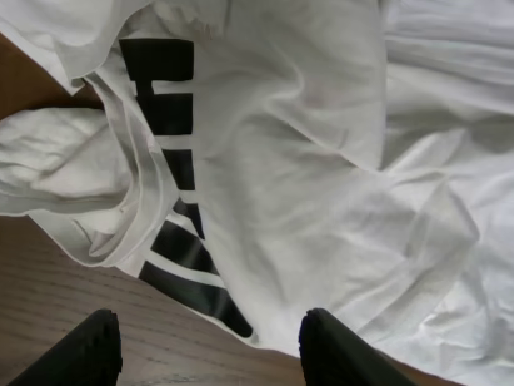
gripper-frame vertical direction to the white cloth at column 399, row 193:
Down.
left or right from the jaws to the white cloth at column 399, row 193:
Right.
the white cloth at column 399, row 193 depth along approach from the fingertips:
16.4 centimeters.
